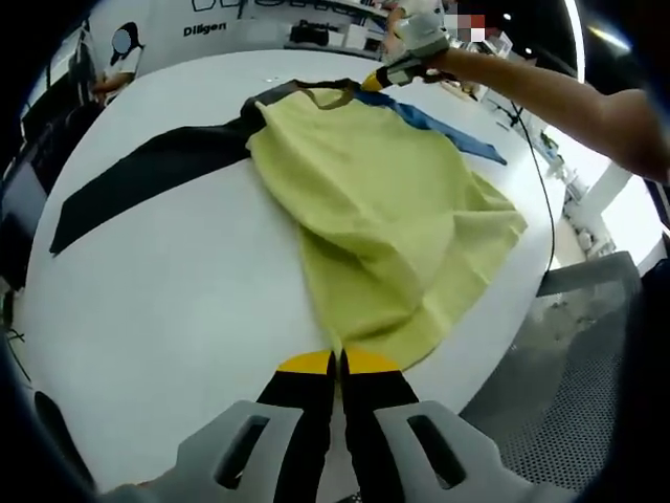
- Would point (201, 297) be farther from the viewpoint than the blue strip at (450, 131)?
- no
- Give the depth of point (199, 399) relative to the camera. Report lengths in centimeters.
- about 8.7 centimeters
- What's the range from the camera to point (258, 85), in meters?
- about 0.324 meters
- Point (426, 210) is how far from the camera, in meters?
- about 0.205 meters
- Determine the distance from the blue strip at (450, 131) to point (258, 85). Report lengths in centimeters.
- about 41.0 centimeters
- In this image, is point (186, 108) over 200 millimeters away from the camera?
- yes
